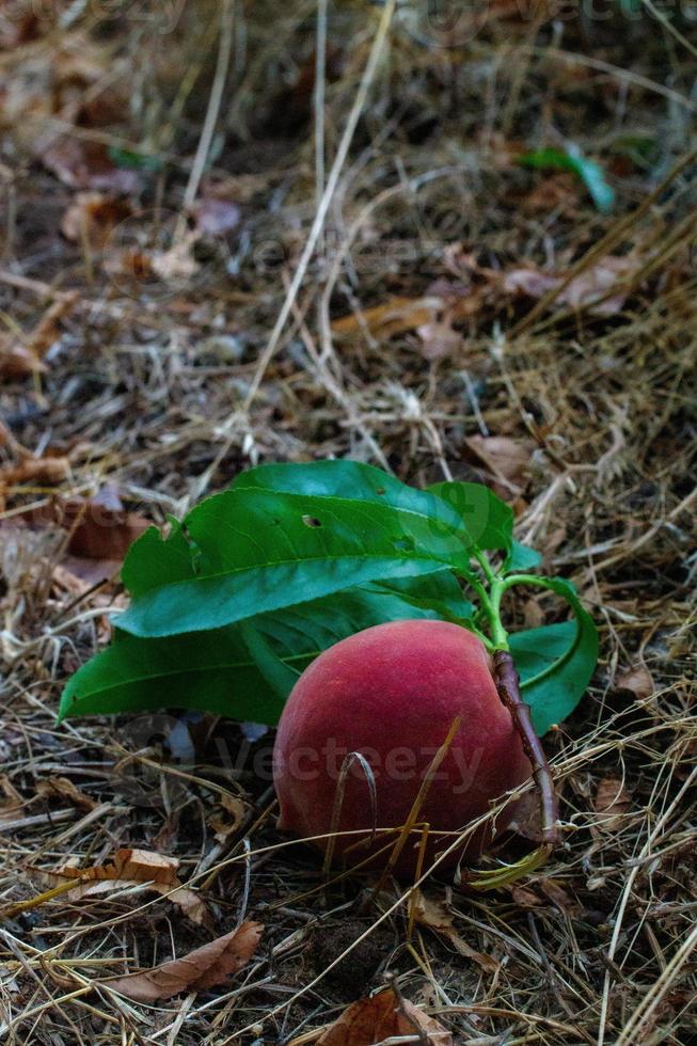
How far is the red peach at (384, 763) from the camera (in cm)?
59.6
